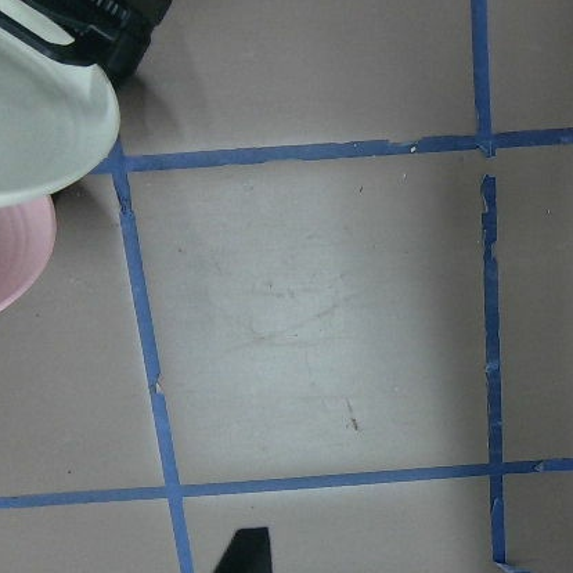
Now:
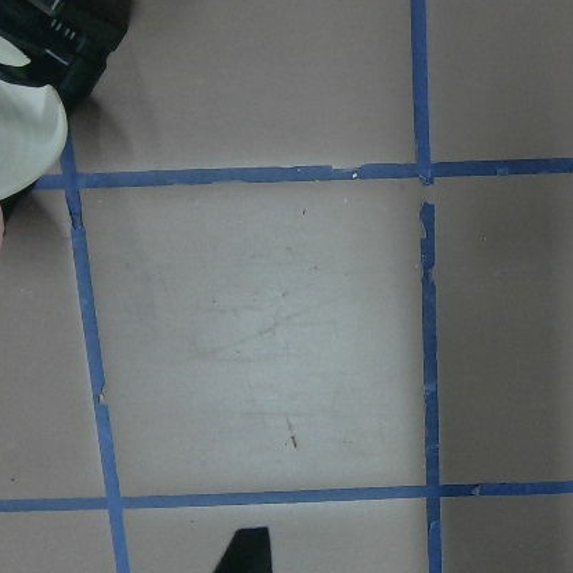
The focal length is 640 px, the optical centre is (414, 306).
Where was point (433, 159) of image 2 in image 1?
[495, 130]
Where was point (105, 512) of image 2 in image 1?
[165, 501]
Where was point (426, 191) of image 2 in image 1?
[488, 164]
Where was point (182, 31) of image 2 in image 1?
[229, 1]
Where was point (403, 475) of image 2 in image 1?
[465, 454]
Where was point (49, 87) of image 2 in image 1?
[95, 67]
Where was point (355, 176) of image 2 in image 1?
[413, 150]
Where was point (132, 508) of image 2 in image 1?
[191, 496]
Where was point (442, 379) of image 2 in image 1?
[504, 357]
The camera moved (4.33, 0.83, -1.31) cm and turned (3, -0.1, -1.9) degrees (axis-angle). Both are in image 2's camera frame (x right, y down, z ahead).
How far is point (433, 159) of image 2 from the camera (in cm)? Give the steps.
Same point in image 1: (495, 130)
Lens distortion: small
Without the rotation = (495, 130) rotated by (-3, 0.1, 1.9) degrees = (500, 168)
Parallax in x = 500 - 433 = 67 px
Pixels from centre = 500 - 414 = 86 px
Depth = (focal length * move right - pixels from centre * move ahead) / parallax = (640 * 4.33 - 86 * (-1.31)) / 67 = (2771.2 - (-112.66)) / 67 = 2883.86 / 67 = 43.0 cm
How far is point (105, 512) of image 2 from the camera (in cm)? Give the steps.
Same point in image 1: (165, 501)
Lens distortion: small
Without the rotation = (165, 501) rotated by (-3, 0.1, 1.9) degrees = (155, 530)
Parallax in x = 155 - 105 = 50 px
Pixels from centre = 155 - 414 = -259 px
Depth = (focal length * move right - pixels from centre * move ahead) / parallax = (640 * 4.33 - (-259) * (-1.31)) / 50 = (2771.2 - 339.29) / 50 = 2431.91 / 50 = 48.6 cm
